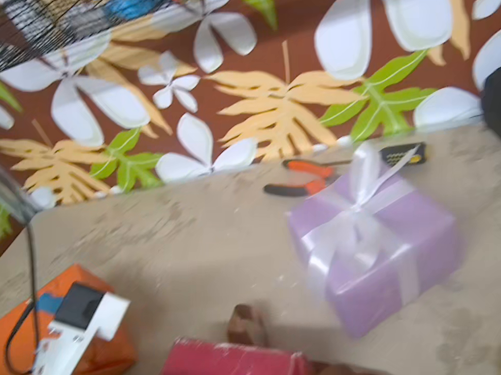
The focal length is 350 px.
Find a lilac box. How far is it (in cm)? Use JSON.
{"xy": [387, 257], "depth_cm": 31.4}
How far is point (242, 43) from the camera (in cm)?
51.6
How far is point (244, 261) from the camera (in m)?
0.479
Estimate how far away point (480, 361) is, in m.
0.308
